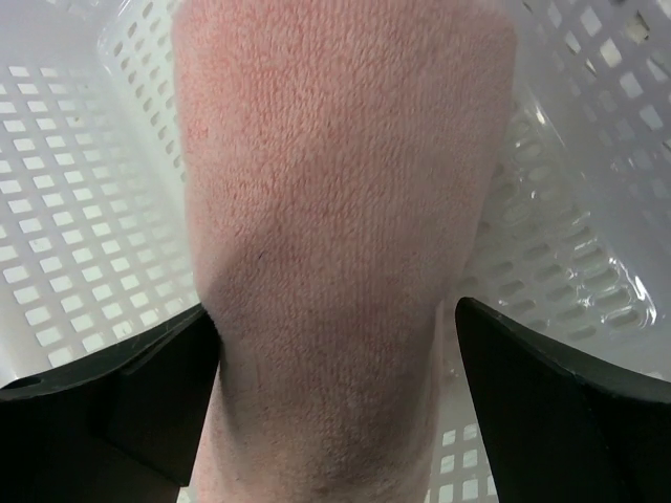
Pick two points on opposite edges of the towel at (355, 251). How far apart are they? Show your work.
Physical span ≈ 7.4 cm
Edges: (192, 251), (468, 251)
Span in pixels = 468 − 192 = 276 px
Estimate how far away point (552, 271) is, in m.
0.170
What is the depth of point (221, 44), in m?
0.091
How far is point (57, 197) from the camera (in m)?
0.198
